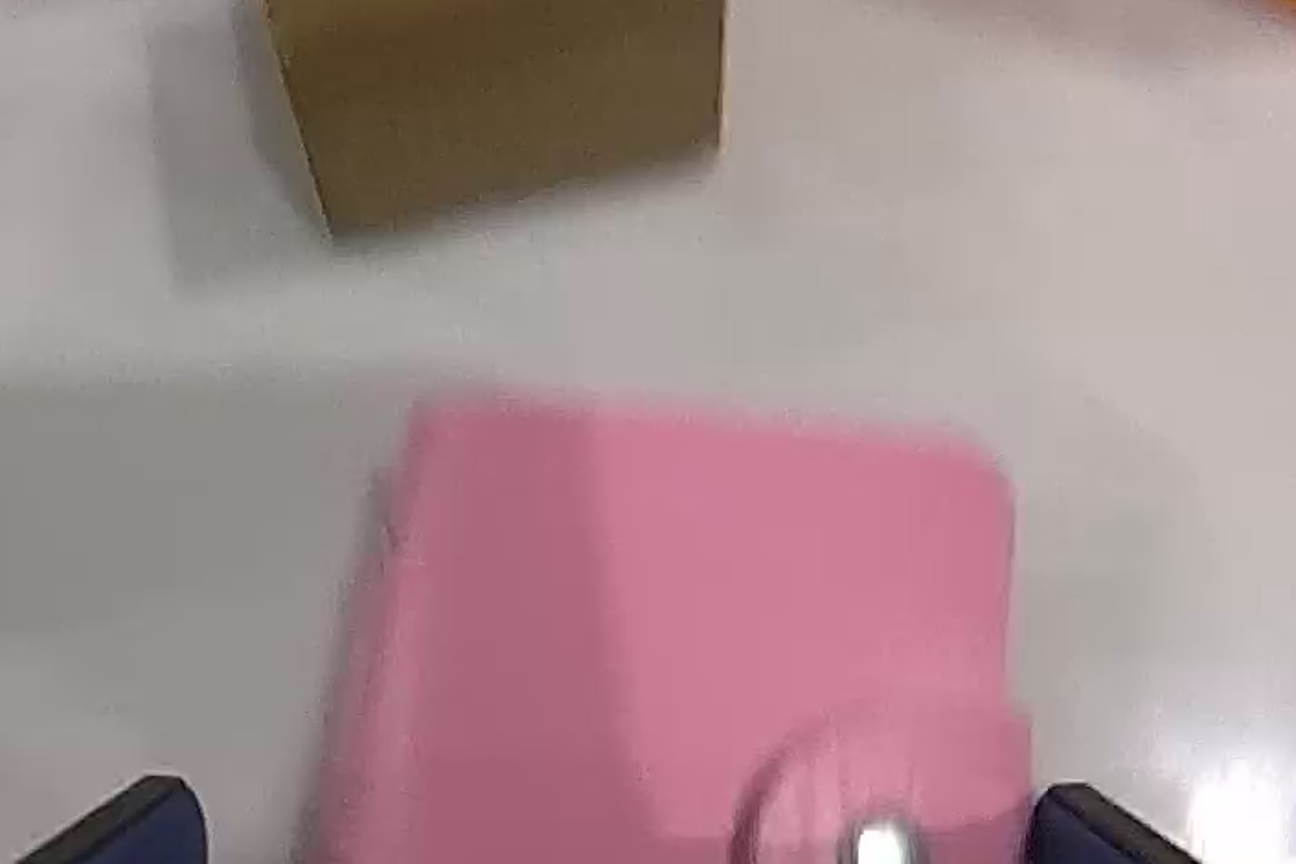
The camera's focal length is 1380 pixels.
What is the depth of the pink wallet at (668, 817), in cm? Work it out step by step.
True size ≈ 6.7 cm
Endpoints: (313, 790), (1022, 845)
Size in the image = sqrt((1022 - 313)^2 + (845 - 790)^2) = 711 px
Depth = focal length * true size / size in the image = 1380 * 6.7 / 711 = 13.0 cm
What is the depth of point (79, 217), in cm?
20.0
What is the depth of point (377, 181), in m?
0.183
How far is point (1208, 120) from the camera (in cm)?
20.7
